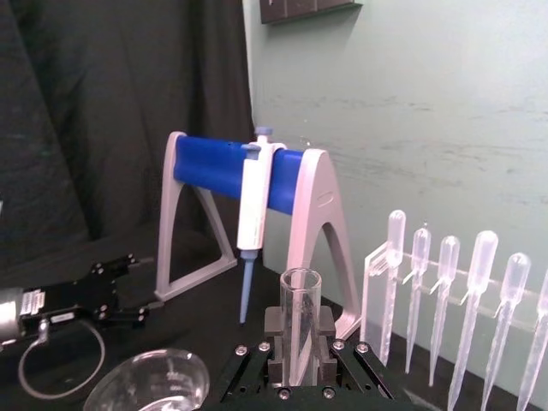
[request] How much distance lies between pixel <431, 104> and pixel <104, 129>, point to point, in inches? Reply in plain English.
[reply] The distance separating pixel <431, 104> and pixel <104, 129> is roughly 27.8 in.
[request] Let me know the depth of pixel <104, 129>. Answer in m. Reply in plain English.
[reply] Pixel <104, 129> lies at roughly 0.780 m from the camera.
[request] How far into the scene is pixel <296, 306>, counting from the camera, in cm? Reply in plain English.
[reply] Pixel <296, 306> is at a depth of 13.8 cm.
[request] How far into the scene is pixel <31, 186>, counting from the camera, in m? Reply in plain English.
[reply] The range from the camera to pixel <31, 186> is 0.706 m.
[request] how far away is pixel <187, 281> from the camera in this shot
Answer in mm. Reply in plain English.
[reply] The distance between the lens and pixel <187, 281> is 619 mm.
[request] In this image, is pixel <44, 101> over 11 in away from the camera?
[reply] yes
